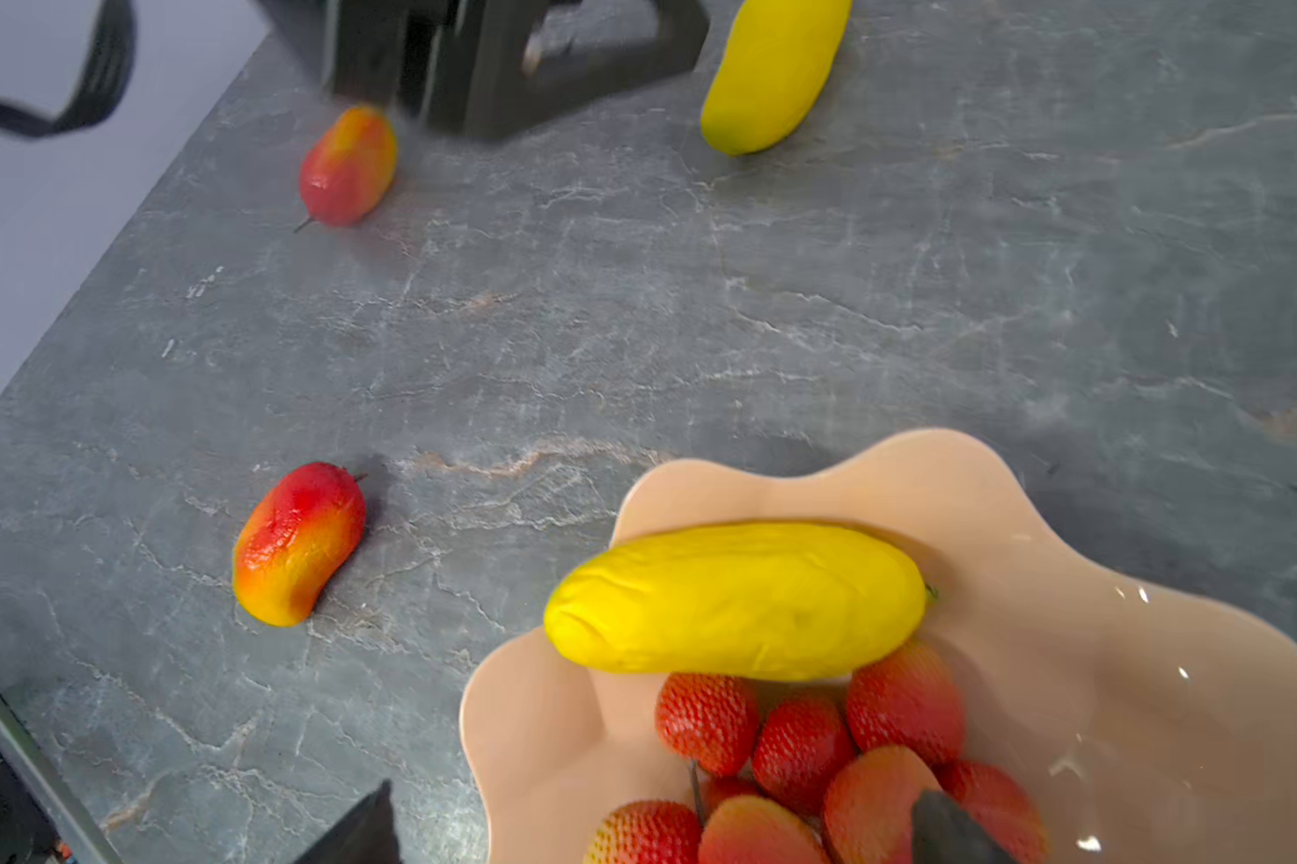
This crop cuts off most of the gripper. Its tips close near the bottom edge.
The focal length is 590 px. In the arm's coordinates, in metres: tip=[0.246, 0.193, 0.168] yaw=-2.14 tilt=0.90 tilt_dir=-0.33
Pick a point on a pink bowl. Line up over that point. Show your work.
Pink bowl: pixel (1169, 621)
Where the gripper would land: (735, 793)
Error right in the picture ~ 0.124 m
Error up in the picture ~ 0.040 m
Picture right, in the arm's axes = (cos(yaw), sin(yaw)) = (cos(-2.14), sin(-2.14)) = (-0.539, -0.842)
Picture up, in the arm's axes = (-sin(yaw), cos(yaw)) = (0.842, -0.539)
Move = error right * picture right + error up * picture up = 0.124 * (-0.539, -0.842) + 0.040 * (0.842, -0.539) = (-0.033, -0.126) m
Goal = tip + move = (0.246, 0.193) + (-0.033, -0.126) = (0.213, 0.067) m
Distance to move = sqrt((-0.033)**2 + (-0.126)**2) = 0.130 m
Lined up already (within 0.02 m)? 0.130 >= 0.02, so no
